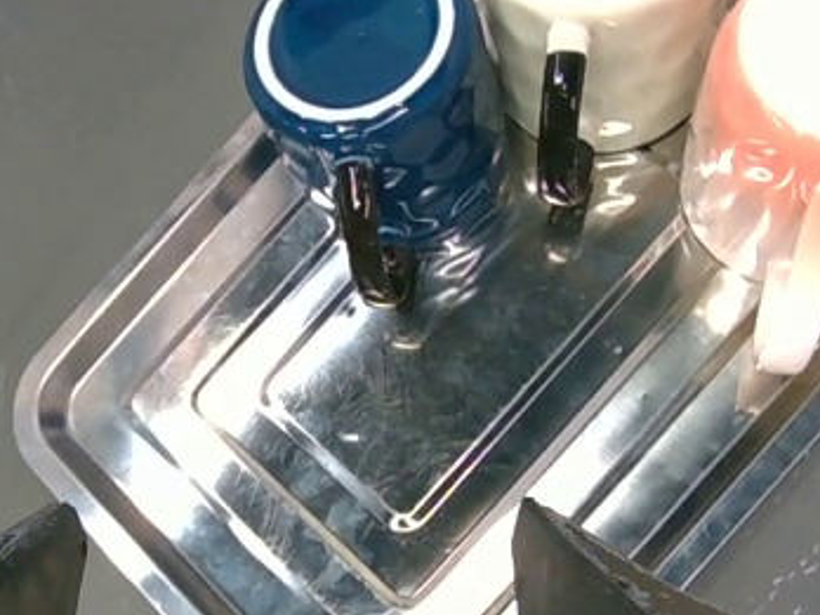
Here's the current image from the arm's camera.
What's the z-distance of the blue mug from the camera? 12.2 inches
Should the hand be moved left or right to match up with the blue mug? right
